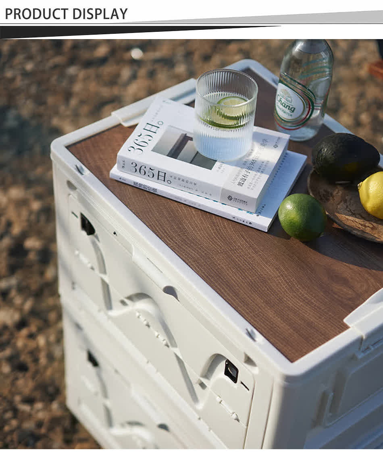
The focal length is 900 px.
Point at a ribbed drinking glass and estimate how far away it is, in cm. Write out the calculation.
Position in the image: (224, 114)
Edges: (221, 160), (228, 69)
Apparent span = sqrt((228 - 221)^2 + (160 - 69)^2) = 91 px
Physical span ≈ 9.8 cm
Depth = focal length * physical span / apparent span = 900 * 9.8 / 91 = 96.9 cm
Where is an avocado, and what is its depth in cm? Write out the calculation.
Position in the image: (343, 158)
Edges: (311, 158), (378, 156)
Apparent span = sqrt((378 - 311)^2 + (158 - 156)^2) = 67 px
Physical span ≈ 7.1 cm
Depth = focal length * physical span / apparent span = 900 * 7.1 / 67 = 95.4 cm
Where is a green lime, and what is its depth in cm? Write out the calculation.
Position in the image: (302, 217)
Edges: (283, 199), (320, 233)
Apparent span = sqrt((320 - 283)^2 + (233 - 199)^2) = 50 px
Physical span ≈ 5.1 cm
Depth = focal length * physical span / apparent span = 900 * 5.1 / 50 = 91.8 cm
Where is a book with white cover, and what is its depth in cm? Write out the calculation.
Position in the image: (224, 210)
Edges: (112, 177), (288, 192)
Apparent span = sqrt((288 - 112)^2 + (192 - 177)^2) = 177 px
Physical span ≈ 18.9 cm
Depth = focal length * physical span / apparent span = 900 * 18.9 / 177 = 96.1 cm
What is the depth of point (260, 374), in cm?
84.4
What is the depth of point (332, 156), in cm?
94.8
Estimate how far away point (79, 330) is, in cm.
119.6
